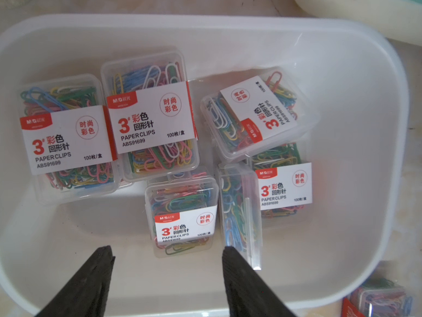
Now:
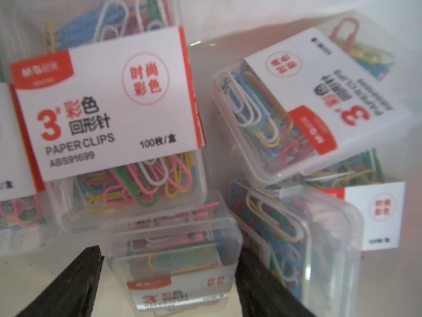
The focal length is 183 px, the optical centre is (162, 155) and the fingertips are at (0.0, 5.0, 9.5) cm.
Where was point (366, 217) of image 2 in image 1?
[291, 184]
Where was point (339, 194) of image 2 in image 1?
[274, 171]
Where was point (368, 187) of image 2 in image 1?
[289, 166]
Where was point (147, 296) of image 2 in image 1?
[164, 228]
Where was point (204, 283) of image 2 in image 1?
[198, 219]
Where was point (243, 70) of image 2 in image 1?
[219, 97]
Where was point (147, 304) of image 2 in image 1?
[164, 236]
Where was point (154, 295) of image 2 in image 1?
[169, 228]
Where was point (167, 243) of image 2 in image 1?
[177, 193]
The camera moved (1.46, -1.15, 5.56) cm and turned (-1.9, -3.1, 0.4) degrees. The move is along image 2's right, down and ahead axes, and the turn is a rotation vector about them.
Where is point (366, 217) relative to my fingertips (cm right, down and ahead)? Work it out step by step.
Match in image 1: (291, 184)
Lens distortion: small
With the camera's turn undone = (291, 184) rotated by (1.9, 3.1, -0.4) degrees = (306, 178)
Parallax in x = 306 − 366 = -60 px
Pixels from centre = 306 − 162 = 144 px
Depth = (focal length × move right − pixels from centre × move ahead) ÷ parallax = (183 × 1.46 − 144 × 5.56) ÷ (-60) = (267.18 − 800.64) ÷ (-60) = -533.46 ÷ (-60) = 8.9 cm
Right of the camera ≈ 9.9 cm
Down from the camera ≈ 2.8 cm
From the fingertips = (right, down, depth) − fingertips = (9.9, 2.8, 8.9) − (0.0, 5.0, 9.5) = (9.9, -2.2, -0.6) cm
Would the fingertips close on that exact spot? no
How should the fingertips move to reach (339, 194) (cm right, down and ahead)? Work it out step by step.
Match in image 1: (274, 171)
Lens distortion: small
With the camera's turn undone = (274, 171) rotated by (1.9, 3.1, -0.4) degrees = (288, 165)
Parallax in x = 288 − 339 = -51 px
Pixels from centre = 288 − 162 = 126 px
Depth = (focal length × move right − pixels from centre × move ahead) ÷ parallax = (183 × 1.46 − 126 × 5.56) ÷ (-51) = (267.18 − 700.56) ÷ (-51) = -433.38 ÷ (-51) = 8.5 cm
Right of the camera = (x − centre x) × depth ÷ focal length = (339 − 162) × 8.5 ÷ 183 = 8.2 cm
Down from the camera = (y − centre y) × depth ÷ focal length = (194 − 155) × 8.5 ÷ 183 = 1.8 cm
From the fingertips = (right, down, depth) − fingertips = (8.2, 1.8, 8.5) − (0.0, 5.0, 9.5) = (8.2, -3.2, -1.0) cm
Would the fingertips close on that exact spot? no
